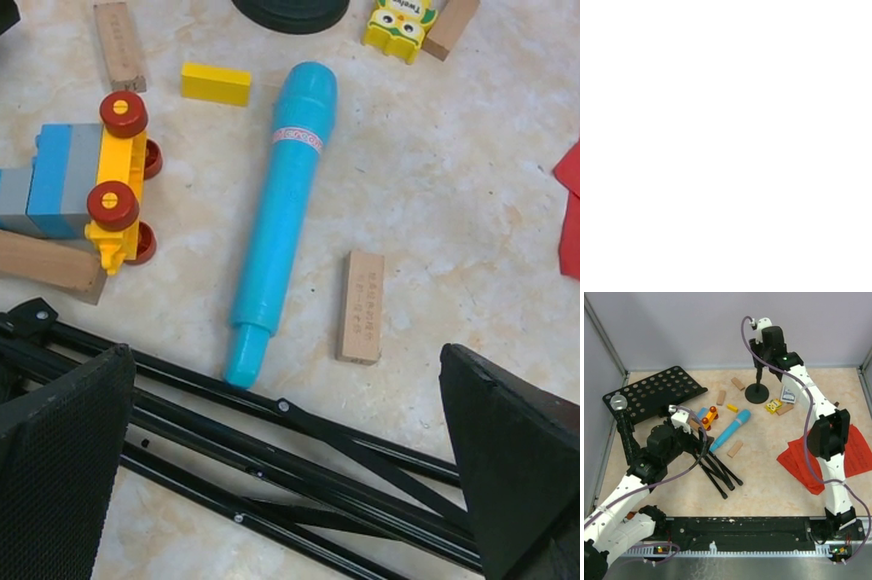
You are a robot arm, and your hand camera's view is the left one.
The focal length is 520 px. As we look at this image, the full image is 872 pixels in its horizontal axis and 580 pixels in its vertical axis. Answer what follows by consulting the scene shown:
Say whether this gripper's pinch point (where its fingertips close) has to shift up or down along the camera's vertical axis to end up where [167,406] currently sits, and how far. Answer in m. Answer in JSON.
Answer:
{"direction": "down", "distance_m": 0.043}

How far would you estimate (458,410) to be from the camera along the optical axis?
13.1 centimetres

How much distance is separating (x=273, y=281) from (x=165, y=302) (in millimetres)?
73

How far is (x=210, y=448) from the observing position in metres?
0.263

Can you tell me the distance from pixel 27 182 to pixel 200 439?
0.184 metres

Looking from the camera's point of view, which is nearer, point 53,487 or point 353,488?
point 53,487

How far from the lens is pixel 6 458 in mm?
81

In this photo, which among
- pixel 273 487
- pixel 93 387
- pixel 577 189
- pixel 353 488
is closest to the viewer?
pixel 93 387

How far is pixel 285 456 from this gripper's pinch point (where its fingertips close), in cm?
14.0

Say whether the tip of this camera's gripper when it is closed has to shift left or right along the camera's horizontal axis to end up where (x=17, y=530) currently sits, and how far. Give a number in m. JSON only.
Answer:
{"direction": "left", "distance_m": 0.043}

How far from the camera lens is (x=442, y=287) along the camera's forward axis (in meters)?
0.375

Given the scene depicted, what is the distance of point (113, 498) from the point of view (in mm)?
292

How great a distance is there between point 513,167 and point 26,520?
1.411ft

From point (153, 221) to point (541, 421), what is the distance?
0.306 meters

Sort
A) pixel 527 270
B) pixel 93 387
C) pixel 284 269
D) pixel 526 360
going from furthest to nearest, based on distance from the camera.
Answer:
1. pixel 527 270
2. pixel 526 360
3. pixel 284 269
4. pixel 93 387

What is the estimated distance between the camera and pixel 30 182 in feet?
1.012

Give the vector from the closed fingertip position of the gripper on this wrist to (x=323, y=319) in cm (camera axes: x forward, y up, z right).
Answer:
(20.2, -0.1, 2.3)

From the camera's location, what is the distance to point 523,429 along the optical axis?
0.312 feet

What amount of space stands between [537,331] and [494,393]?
30.0 centimetres

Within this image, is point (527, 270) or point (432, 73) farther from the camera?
point (432, 73)

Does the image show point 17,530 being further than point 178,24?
No

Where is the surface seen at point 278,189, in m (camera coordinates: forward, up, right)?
(0.342, 0.066, -0.008)

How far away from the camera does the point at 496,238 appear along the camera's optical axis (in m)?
0.398

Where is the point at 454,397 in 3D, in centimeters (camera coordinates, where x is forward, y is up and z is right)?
(13.4, -2.8, 4.2)

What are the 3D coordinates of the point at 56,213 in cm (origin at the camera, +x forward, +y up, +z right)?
(30.0, 4.4, -13.5)

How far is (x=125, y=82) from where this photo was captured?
0.377 metres

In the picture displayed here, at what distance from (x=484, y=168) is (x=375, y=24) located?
5.92 inches
